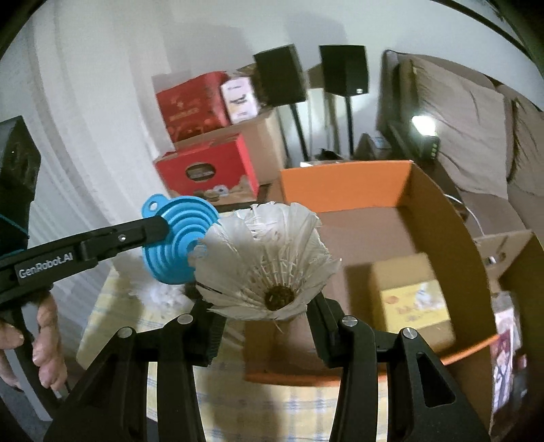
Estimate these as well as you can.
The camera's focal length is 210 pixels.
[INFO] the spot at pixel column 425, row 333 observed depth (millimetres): 132
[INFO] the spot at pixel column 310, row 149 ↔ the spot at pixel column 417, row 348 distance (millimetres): 1086
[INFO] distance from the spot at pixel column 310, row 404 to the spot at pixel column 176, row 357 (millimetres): 200
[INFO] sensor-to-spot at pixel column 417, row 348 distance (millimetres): 52
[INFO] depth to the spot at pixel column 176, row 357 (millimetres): 52
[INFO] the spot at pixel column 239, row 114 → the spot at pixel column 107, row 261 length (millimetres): 659
